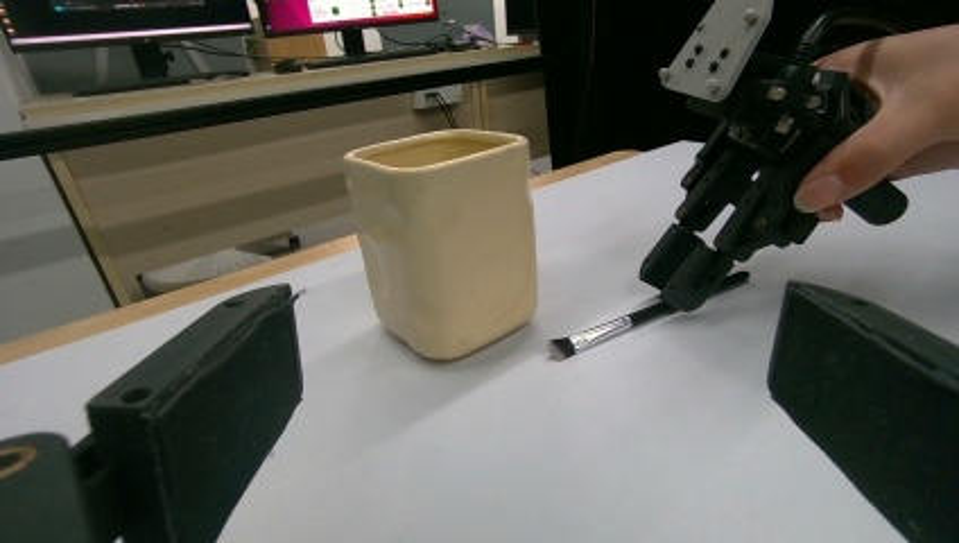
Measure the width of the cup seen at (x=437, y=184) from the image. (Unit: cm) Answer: 9.6 centimeters
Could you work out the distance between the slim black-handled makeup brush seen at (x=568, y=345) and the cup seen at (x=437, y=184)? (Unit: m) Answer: 0.113 meters
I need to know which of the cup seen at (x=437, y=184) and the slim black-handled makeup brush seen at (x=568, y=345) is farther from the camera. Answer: the slim black-handled makeup brush
